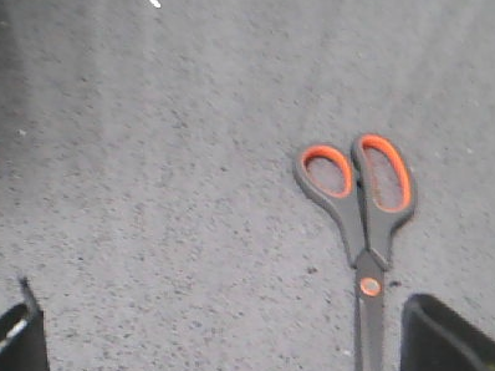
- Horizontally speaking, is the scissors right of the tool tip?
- yes
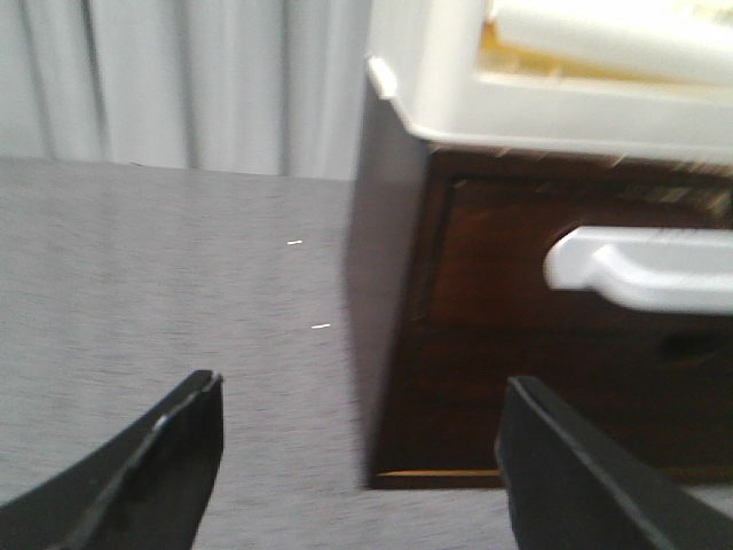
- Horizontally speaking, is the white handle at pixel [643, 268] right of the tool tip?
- yes
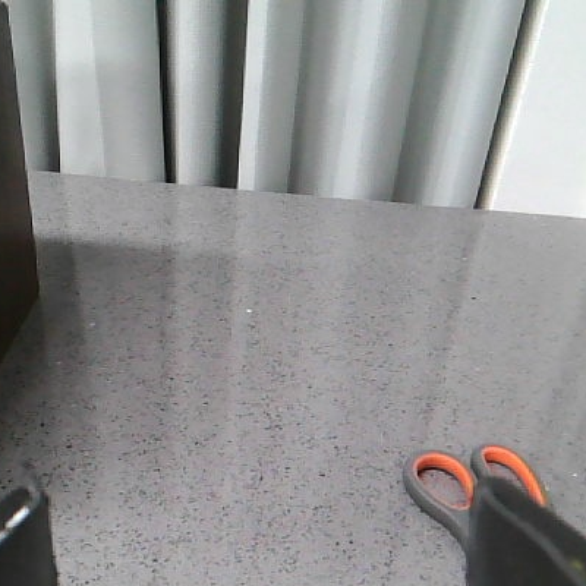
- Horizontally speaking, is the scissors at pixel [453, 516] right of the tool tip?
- yes
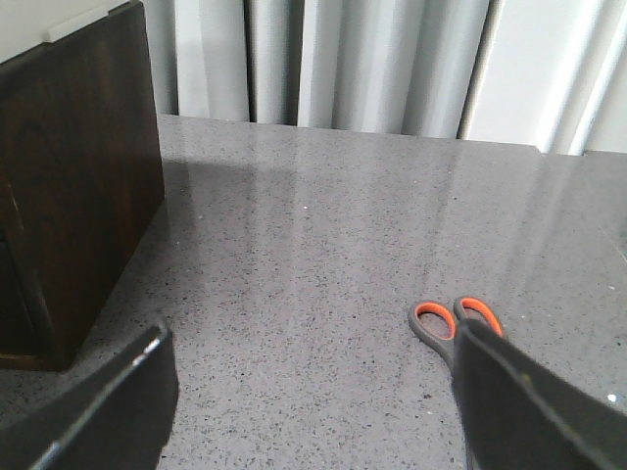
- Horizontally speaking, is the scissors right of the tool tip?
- yes
